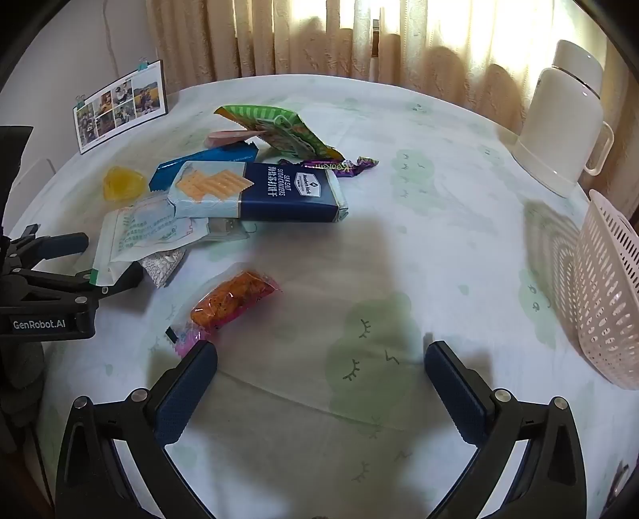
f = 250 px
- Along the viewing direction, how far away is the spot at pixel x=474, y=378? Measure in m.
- 0.073m
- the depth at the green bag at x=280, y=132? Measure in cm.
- 15.5cm
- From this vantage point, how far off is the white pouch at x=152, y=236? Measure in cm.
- 12.9cm
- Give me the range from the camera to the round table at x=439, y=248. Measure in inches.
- 6.0in
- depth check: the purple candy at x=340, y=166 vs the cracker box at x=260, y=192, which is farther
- the purple candy
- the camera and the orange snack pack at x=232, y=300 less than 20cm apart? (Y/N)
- Y
